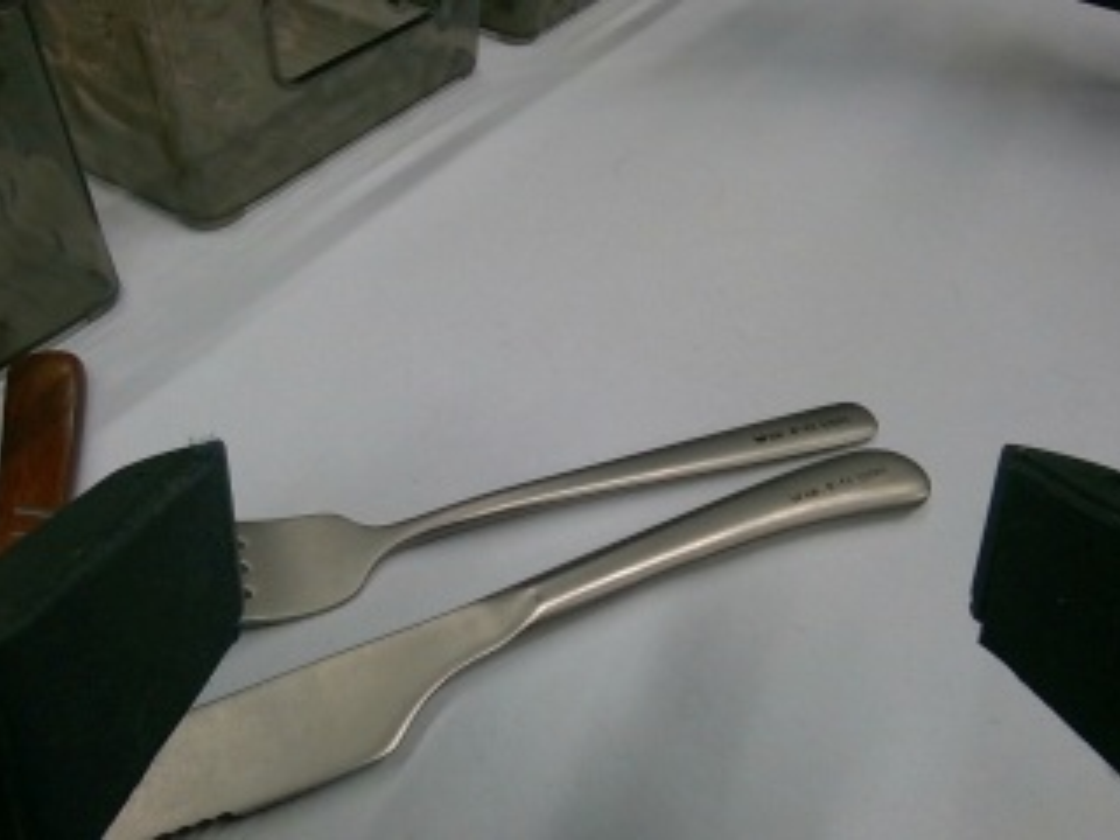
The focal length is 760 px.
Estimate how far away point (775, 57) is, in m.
0.355
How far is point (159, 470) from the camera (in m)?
0.076
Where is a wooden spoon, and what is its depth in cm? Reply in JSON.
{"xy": [33, 449], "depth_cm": 16.1}
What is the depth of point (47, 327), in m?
0.185
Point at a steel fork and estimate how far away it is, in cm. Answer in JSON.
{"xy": [551, 502], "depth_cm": 17.3}
